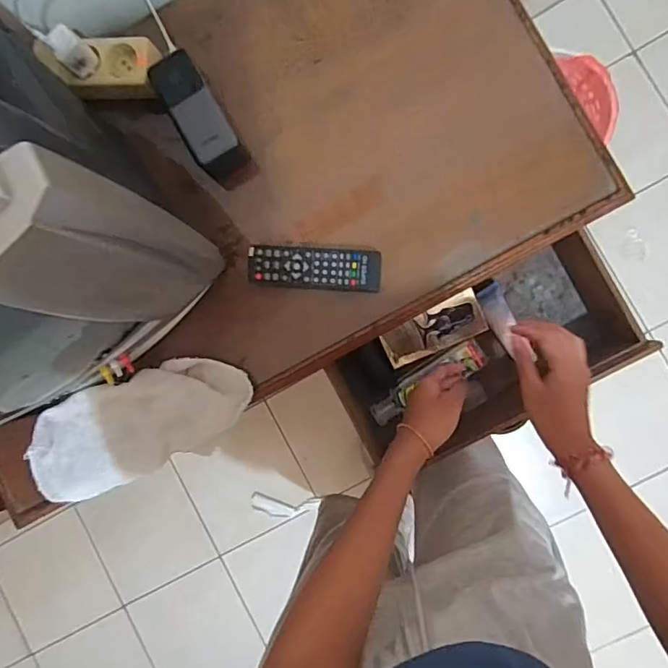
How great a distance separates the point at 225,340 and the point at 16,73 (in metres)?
0.327

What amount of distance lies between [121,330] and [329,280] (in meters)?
0.231

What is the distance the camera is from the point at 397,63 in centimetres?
60.9

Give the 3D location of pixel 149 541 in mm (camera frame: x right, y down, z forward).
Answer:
(-556, 623, 1542)

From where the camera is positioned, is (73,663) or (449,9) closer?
(449,9)

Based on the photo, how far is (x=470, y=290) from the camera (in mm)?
672

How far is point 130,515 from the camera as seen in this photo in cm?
151.4

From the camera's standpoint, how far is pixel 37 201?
0.901 feet

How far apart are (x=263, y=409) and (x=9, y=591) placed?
0.957 metres

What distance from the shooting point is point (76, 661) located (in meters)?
1.431

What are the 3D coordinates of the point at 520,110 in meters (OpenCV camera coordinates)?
(0.215, -0.258, 0.593)

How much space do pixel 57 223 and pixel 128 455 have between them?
1.320ft

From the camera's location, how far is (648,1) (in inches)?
53.30

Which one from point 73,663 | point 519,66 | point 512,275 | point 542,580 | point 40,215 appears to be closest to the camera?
point 40,215

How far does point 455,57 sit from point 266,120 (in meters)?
0.233

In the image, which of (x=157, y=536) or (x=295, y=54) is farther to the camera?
(x=157, y=536)

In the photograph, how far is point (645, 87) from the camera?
125.8 cm

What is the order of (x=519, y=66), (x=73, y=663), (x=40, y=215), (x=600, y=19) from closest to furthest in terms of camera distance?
(x=40, y=215) < (x=519, y=66) < (x=600, y=19) < (x=73, y=663)

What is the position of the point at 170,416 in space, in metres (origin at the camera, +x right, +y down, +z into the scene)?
(-0.187, 0.094, 0.589)

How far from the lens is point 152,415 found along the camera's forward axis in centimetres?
59.0

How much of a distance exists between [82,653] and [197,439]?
1283 millimetres

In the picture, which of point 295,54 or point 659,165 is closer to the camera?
point 295,54

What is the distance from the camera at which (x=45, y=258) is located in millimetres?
310
